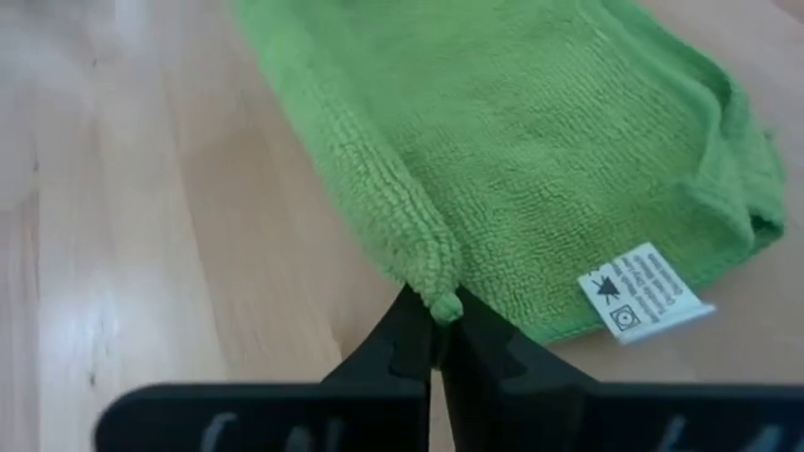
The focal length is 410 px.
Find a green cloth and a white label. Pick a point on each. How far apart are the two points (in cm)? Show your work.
Green cloth: at (532, 138), depth ≈ 14.2 cm
White label: at (643, 300), depth ≈ 11.2 cm
Gap in the image plane ≈ 5.5 cm
Depth gap = 14.2 - 11.2 = 3.0 cm
Total distance = sqrt(gap in the image plane^2 + depth gap^2) = sqrt(5.5^2 + 3.0^2) = 6.3 cm
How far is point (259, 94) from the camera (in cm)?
19.9
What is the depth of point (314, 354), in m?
0.14
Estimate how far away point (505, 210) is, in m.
0.13
